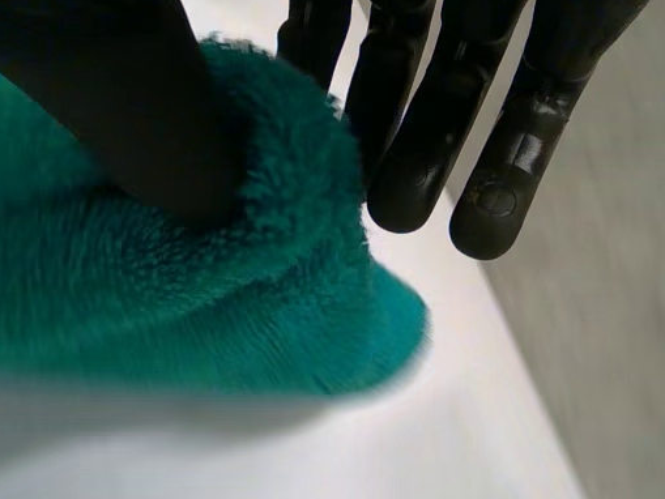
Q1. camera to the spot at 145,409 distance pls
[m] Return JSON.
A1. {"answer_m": 0.215}

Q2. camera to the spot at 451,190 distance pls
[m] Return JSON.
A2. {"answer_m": 0.684}

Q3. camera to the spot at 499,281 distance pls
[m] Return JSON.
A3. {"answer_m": 0.654}

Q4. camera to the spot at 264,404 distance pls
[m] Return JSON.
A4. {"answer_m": 0.267}

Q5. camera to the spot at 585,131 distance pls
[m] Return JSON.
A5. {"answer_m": 0.601}

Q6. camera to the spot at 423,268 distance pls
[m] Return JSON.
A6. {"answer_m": 0.515}

